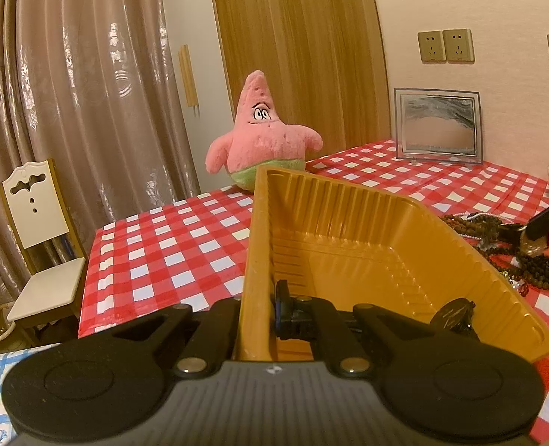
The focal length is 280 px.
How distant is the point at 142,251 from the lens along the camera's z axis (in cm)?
41.1

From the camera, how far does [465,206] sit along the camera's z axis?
386 millimetres

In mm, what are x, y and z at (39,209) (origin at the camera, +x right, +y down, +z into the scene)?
(-1146, -58, 998)

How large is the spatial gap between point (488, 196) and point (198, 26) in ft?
2.658

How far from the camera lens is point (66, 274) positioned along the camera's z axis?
993 millimetres

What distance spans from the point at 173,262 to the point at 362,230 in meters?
0.257

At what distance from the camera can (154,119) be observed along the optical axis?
1.237 metres

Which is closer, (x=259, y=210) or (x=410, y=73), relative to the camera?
(x=259, y=210)

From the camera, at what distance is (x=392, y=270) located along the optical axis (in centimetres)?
28.0

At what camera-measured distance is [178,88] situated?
3.767 feet

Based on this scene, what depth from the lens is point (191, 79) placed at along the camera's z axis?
0.830 m

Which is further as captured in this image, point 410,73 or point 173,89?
point 173,89

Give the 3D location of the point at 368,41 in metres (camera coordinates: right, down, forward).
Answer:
(0.282, -0.538, 0.668)

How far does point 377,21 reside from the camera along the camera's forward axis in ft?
2.145

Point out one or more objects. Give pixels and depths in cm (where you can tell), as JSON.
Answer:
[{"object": "cream wall", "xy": [505, 15]}, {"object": "wooden door", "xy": [303, 63], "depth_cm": 61.2}, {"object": "white chair", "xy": [38, 242], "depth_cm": 103.6}]

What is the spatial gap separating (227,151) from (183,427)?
525 mm

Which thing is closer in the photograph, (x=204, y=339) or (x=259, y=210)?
(x=204, y=339)

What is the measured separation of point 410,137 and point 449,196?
22.8 centimetres
